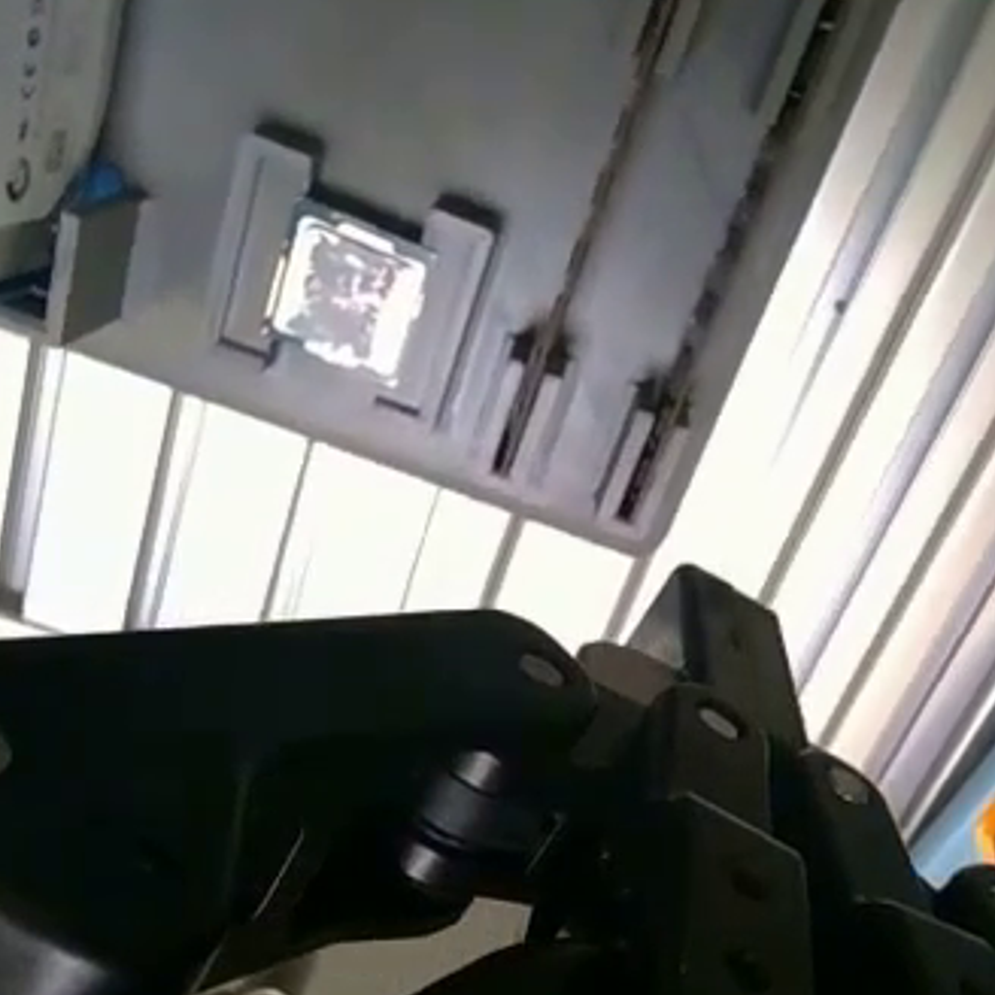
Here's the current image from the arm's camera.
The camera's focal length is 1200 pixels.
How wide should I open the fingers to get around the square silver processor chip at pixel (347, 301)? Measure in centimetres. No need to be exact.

I'd say 4 centimetres.

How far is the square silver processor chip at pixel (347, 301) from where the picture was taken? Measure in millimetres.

309 millimetres.

